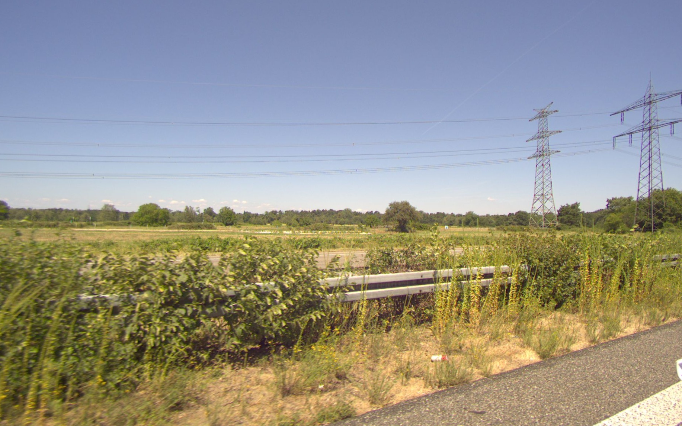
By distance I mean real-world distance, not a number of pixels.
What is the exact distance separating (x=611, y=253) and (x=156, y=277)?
7.96 metres

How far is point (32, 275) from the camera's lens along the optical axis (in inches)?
112

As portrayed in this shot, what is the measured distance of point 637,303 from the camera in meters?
6.27

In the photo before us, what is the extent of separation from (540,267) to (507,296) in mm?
929

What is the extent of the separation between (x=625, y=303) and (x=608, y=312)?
1.37 metres

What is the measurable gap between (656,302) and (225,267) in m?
7.34

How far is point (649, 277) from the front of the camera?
711 centimetres

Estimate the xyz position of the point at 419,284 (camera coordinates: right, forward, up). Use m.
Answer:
(1.08, 5.05, -0.95)

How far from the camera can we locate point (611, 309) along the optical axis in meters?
6.30

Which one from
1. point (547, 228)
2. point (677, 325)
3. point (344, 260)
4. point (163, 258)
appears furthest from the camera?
point (547, 228)

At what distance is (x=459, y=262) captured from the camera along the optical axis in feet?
19.0

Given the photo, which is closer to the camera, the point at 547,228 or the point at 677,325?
the point at 677,325

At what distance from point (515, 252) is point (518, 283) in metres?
0.49

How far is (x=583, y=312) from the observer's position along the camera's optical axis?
226 inches

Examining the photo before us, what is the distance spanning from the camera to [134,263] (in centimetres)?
336

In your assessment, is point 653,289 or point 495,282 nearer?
point 495,282

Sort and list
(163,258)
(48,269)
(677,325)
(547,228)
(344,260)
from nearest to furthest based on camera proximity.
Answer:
(48,269) → (163,258) → (344,260) → (677,325) → (547,228)

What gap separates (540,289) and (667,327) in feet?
5.35

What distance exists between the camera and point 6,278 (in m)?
2.93

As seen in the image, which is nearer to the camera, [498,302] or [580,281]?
[498,302]

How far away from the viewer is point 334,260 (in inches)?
196

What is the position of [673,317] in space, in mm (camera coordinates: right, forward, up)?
(5268, 5821, -1590)

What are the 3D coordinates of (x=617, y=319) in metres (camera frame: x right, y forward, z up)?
(4.25, 5.64, -1.57)
